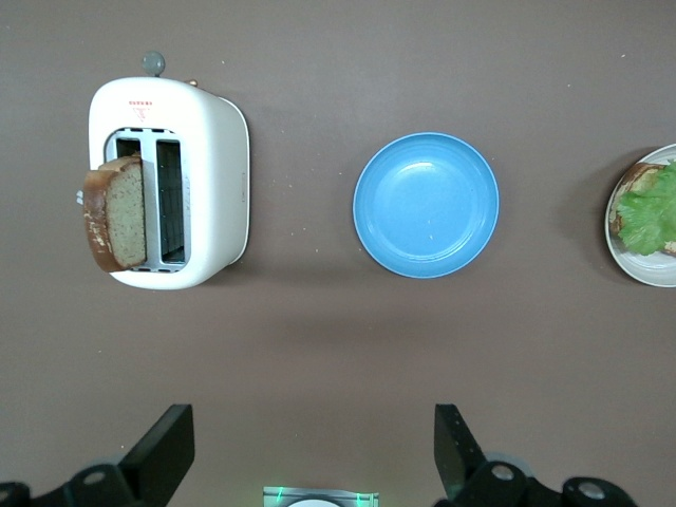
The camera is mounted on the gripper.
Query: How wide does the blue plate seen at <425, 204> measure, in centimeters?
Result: The blue plate seen at <425, 204> measures 19.9 centimeters across.
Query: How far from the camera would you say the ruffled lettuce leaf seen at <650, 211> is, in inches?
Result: Seen from the camera, the ruffled lettuce leaf seen at <650, 211> lies at a depth of 20.6 inches.
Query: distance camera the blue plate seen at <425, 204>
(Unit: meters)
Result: Measured from the camera, the blue plate seen at <425, 204> is 0.575 meters away.
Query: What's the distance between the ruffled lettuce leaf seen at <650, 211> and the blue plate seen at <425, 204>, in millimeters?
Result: The ruffled lettuce leaf seen at <650, 211> and the blue plate seen at <425, 204> are 285 millimeters apart.
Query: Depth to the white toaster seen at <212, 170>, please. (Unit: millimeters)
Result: The camera is separated from the white toaster seen at <212, 170> by 431 millimeters.
